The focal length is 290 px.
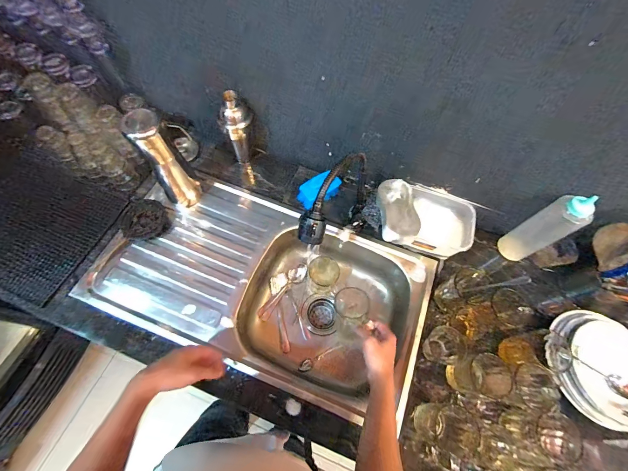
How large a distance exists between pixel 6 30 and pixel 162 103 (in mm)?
371

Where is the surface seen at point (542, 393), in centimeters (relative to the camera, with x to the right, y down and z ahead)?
(42.3, 29.2, 54.3)

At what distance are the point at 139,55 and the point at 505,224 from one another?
100.3 centimetres

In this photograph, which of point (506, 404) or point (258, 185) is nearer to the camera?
point (506, 404)

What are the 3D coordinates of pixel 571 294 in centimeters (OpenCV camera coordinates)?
(62.6, 14.4, 71.5)

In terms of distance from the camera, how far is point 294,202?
2.572ft

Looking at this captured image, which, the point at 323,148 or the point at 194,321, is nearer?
the point at 194,321

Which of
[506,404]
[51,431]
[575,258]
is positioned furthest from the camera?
[51,431]

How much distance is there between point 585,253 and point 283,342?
2.460 feet

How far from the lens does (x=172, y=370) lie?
0.46m

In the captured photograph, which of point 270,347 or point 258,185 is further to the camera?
point 258,185

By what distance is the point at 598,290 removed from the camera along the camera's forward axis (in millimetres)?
670

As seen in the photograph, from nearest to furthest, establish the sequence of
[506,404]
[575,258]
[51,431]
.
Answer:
[506,404], [575,258], [51,431]

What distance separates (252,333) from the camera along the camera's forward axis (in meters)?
0.70

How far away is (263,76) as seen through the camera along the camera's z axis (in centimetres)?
71.0

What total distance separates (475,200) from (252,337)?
622 mm

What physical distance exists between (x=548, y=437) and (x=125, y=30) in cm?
126.6

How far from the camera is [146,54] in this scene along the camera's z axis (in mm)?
735

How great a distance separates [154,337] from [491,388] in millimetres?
685

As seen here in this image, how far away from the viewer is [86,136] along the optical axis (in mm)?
673

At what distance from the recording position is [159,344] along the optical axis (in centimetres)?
61.4

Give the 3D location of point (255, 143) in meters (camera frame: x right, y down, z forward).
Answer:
(-0.158, -0.251, 0.799)

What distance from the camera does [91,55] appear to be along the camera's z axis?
2.333 feet
